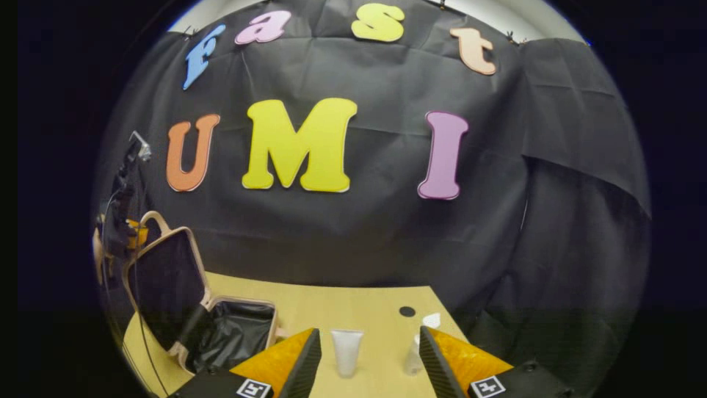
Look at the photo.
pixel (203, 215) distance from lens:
75 cm
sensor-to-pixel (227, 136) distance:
73 cm
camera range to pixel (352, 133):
74 cm
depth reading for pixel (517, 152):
82 cm
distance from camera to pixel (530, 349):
70 cm
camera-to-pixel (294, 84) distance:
72 cm
